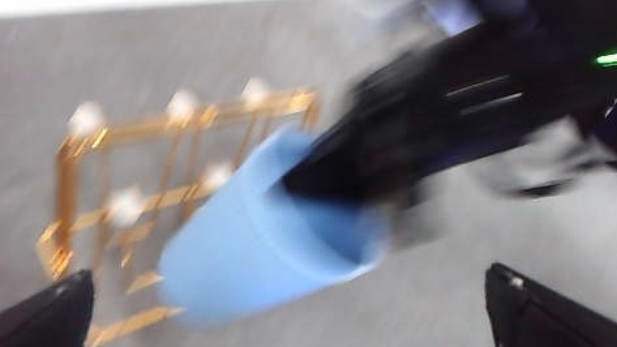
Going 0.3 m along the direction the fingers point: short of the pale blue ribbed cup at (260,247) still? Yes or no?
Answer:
no
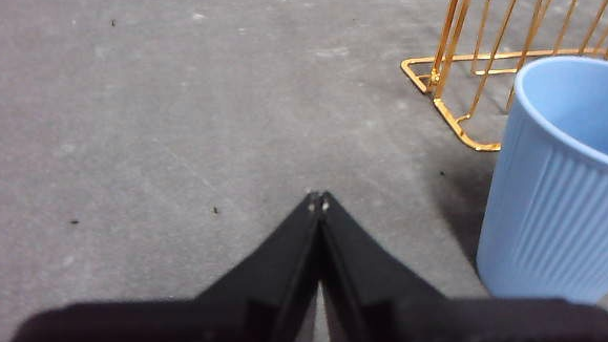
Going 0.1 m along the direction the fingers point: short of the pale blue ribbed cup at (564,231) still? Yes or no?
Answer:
no
